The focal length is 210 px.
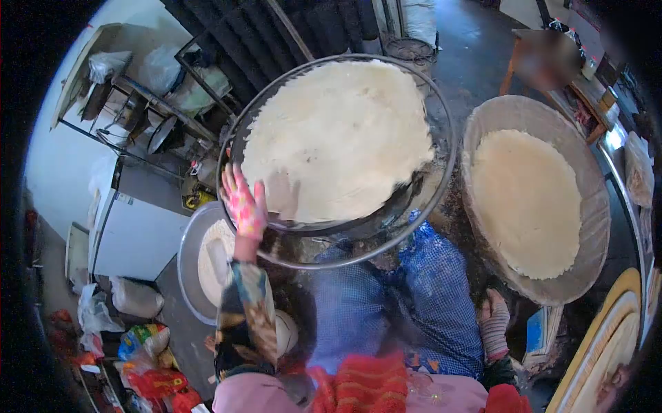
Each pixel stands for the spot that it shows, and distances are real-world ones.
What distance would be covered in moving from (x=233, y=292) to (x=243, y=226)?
0.435 ft

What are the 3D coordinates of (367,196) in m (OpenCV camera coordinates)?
(0.049, -0.053, 0.476)

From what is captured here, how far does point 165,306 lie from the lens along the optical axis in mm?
1242

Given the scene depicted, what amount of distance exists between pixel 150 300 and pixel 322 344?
6.036ft

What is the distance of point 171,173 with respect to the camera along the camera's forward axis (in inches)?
40.82

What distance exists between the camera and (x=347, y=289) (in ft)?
1.692

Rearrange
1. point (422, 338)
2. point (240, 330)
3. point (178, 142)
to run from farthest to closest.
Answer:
1. point (178, 142)
2. point (422, 338)
3. point (240, 330)

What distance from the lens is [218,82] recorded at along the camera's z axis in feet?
3.173

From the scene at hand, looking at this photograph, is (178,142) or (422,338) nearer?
(422,338)

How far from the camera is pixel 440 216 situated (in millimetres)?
906

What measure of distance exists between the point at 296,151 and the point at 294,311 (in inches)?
29.12

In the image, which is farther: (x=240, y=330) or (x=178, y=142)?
(x=178, y=142)

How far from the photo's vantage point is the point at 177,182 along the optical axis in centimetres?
105.9

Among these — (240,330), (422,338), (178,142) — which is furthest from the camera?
(178,142)

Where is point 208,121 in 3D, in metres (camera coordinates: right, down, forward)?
(-0.887, -0.641, 1.053)

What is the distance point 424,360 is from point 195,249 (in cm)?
107.2

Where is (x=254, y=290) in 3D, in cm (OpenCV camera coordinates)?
(-16.3, 12.6, 34.1)

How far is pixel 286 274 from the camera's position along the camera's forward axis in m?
1.021

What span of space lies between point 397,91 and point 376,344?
664 mm

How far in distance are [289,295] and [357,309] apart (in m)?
0.571

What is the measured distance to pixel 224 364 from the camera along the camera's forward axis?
213mm

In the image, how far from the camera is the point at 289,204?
524 millimetres
